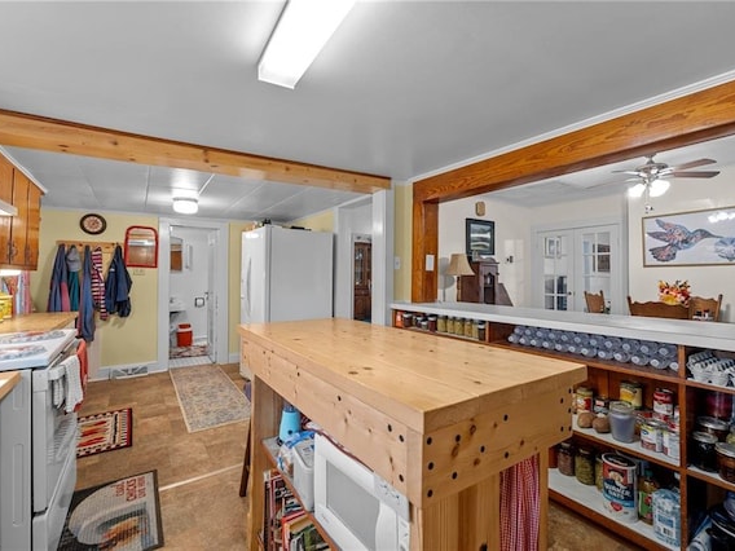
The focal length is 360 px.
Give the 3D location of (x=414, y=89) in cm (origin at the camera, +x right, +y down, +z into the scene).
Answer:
(22, -87, 167)

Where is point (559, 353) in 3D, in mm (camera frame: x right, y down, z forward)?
(1123, 459, 2137)

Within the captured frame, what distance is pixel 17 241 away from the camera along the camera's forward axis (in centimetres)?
260

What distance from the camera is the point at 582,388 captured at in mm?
2180

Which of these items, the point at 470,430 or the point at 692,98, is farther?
the point at 692,98

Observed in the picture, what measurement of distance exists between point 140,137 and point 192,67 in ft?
3.37

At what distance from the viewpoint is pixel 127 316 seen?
450cm

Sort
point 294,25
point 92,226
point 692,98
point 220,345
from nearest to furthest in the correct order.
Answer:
point 294,25 < point 692,98 < point 92,226 < point 220,345

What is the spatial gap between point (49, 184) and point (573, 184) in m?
5.55

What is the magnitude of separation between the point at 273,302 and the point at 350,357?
3.18 metres

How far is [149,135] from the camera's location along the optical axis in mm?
2214

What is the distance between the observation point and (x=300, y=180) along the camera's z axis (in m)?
2.89

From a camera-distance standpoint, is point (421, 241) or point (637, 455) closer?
point (637, 455)

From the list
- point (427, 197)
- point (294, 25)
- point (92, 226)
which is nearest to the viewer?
point (294, 25)

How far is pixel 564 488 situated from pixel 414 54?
2.42m

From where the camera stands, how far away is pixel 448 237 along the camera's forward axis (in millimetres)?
4507

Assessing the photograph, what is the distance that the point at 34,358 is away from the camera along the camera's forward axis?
150 cm

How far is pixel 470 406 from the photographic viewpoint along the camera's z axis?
2.33 ft

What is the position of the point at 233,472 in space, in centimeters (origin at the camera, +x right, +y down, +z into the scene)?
(-91, 134, 239)

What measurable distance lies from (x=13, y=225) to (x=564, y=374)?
140 inches

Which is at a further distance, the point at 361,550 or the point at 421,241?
the point at 421,241

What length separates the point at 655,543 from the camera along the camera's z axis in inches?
68.2

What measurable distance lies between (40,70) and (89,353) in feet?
12.5
